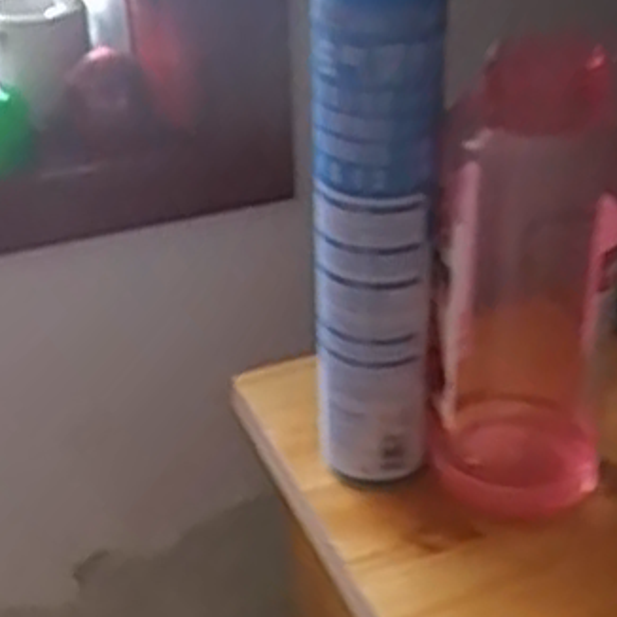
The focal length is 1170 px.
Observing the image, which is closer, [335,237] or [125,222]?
[335,237]

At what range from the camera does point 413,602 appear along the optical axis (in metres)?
0.617

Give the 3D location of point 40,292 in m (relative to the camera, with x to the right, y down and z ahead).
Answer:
(-0.220, -0.013, 0.963)

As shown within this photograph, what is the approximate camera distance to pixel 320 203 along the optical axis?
0.596 metres

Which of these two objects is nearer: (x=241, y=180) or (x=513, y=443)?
(x=513, y=443)

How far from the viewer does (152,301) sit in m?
0.959

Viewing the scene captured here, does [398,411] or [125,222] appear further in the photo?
[125,222]

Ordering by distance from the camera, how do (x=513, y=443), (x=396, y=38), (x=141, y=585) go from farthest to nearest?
1. (x=141, y=585)
2. (x=513, y=443)
3. (x=396, y=38)

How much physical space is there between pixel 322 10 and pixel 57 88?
38.7 centimetres

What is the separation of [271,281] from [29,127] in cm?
21.8

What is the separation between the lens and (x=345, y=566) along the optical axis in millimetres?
629

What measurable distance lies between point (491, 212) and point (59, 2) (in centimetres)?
48.1

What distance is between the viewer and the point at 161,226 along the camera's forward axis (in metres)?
0.920

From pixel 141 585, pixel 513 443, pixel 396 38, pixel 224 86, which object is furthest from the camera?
pixel 141 585

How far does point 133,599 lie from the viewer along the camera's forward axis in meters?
1.093

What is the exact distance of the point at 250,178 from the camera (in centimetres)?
88.3

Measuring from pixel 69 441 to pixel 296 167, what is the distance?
1.055ft

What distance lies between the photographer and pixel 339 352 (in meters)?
0.639

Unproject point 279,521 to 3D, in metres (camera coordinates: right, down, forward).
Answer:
(-0.027, 0.195, 1.069)

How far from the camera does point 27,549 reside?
105.7cm

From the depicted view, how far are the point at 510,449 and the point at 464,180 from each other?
0.569ft

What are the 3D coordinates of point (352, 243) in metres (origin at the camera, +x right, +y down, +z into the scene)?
(0.023, -0.033, 0.600)

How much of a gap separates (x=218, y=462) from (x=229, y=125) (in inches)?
12.40
